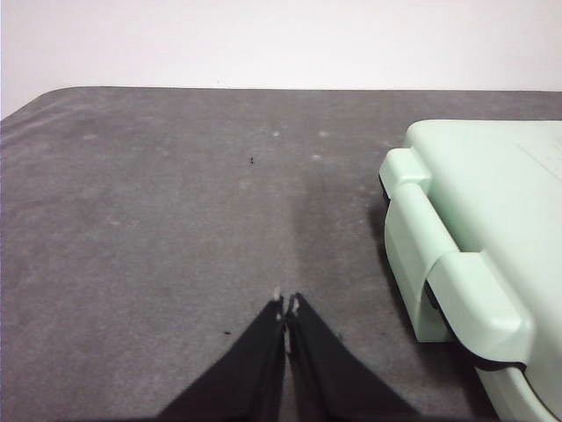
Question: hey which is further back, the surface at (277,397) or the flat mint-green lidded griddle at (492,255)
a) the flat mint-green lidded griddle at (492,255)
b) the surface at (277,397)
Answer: a)

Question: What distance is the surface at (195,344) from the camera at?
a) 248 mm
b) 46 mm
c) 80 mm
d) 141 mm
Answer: a)

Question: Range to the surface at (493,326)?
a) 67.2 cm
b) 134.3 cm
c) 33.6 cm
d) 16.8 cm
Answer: d)

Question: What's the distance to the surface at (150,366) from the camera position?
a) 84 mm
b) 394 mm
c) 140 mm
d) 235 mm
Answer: d)

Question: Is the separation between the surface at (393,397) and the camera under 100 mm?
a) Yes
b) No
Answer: a)

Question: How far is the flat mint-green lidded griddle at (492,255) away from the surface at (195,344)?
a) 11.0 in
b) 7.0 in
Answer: b)

